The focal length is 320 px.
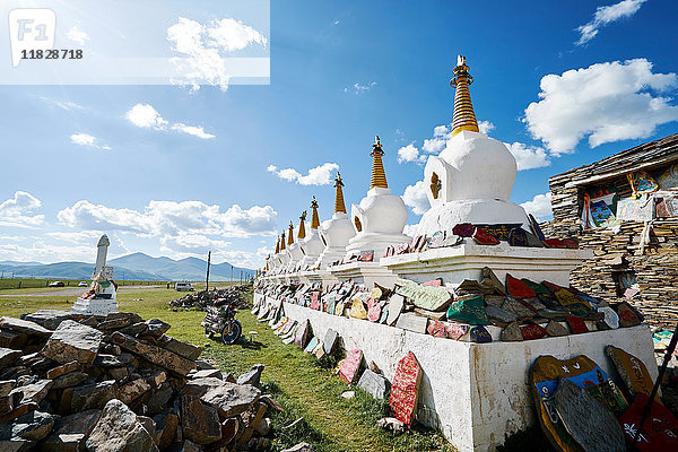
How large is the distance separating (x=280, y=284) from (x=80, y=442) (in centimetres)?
1380

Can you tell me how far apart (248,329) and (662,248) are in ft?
41.0

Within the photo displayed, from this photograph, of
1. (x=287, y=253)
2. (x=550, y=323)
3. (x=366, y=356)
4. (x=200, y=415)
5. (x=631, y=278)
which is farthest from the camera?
(x=287, y=253)

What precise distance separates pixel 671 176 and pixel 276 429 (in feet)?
36.8

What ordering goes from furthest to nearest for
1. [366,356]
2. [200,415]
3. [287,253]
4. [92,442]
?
[287,253], [366,356], [200,415], [92,442]

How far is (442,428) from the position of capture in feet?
11.8

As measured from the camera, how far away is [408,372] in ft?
13.6

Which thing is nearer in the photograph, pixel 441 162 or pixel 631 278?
pixel 441 162

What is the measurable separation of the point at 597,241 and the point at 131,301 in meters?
28.5

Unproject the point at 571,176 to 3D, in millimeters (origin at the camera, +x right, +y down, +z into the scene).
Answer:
(7823, -1656, 10875)

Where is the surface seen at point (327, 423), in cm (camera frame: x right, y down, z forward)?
(-15, 248, 406)

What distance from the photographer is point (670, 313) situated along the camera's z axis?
7.77 m

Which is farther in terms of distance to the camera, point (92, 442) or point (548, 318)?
point (548, 318)

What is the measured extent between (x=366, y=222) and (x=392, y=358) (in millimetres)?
4513

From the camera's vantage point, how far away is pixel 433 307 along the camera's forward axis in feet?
13.7

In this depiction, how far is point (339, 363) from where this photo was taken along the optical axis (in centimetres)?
615

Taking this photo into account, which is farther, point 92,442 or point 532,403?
point 532,403

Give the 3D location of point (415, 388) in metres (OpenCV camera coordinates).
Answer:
(0.93, 1.97, 3.92)

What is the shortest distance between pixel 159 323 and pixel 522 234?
16.5 ft

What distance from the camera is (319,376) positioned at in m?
5.87

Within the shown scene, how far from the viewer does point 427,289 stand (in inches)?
180

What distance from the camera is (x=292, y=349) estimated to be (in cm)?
816

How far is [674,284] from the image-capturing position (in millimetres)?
7820
